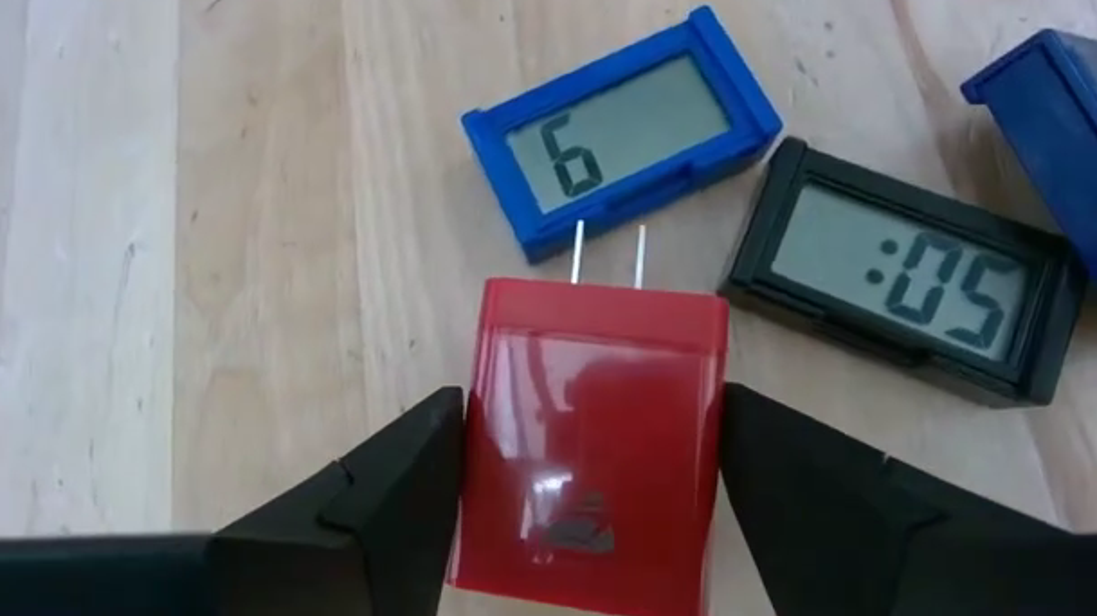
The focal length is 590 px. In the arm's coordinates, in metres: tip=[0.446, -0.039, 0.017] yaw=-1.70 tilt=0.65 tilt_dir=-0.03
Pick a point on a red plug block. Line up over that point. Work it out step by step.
Red plug block: at (597, 375)
Spot straight below the gripper: (586, 405)
Error right in the image ≈ 0.002 m
Error up in the image ≈ 0.003 m
Image right, in the arm's axes = (cos(yaw), sin(yaw)) = (cos(-1.70), sin(-1.70)) = (-0.129, -0.992)
Image up, in the arm's axes = (-sin(yaw), cos(yaw)) = (0.992, -0.129)
Move = error right · image right + error up · image up = 0.002 · (-0.129, -0.992) + 0.003 · (0.992, -0.129) = (0.003, -0.002) m
New position = tip + move = (0.446, -0.039) + (0.003, -0.002) = (0.449, -0.041) m
Distance to move = √(0.003² + (-0.002)²) = 0.004 m
Lined up to begin with (within 0.02 m)? 0.004 < 0.02, so yes
